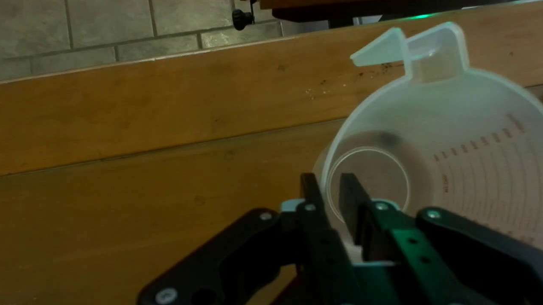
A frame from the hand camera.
> How far is point (x=252, y=137) beyond point (x=316, y=253) as seen from the camera in cm? Number only.
19.2
> From where this photo was taken, how far away is point (x=229, y=102) in cm? Number only.
28.5
> Report the depth value at point (x=18, y=80). Measure in cm. Number only.
28.4
> Guess how far point (x=28, y=240) is from the lens. Measure in cm. Number only.
27.5
> Does point (x=44, y=125) fall at a range of less than 40 cm from the camera? (yes/no)
yes
> Estimate, in the real 3D scene, the distance from point (x=316, y=253) to point (x=140, y=67). Measure in cm. Number only.
25.9
